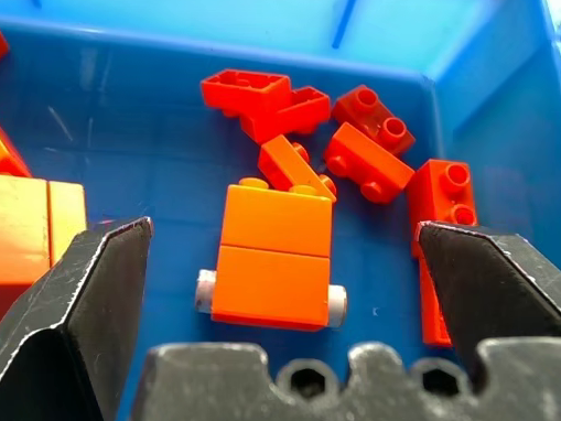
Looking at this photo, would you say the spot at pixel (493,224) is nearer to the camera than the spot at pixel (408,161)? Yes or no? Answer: yes
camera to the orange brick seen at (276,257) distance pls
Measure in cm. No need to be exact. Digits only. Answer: 13
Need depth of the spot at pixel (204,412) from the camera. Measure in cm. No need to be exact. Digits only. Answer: 5
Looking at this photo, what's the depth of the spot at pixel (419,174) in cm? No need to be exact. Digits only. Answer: 17
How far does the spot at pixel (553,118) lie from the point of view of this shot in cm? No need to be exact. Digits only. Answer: 13
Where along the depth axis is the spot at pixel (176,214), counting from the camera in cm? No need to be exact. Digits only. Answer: 15
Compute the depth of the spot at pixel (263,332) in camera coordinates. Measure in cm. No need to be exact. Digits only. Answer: 14
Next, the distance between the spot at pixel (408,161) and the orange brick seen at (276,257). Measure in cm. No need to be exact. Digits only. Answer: 8
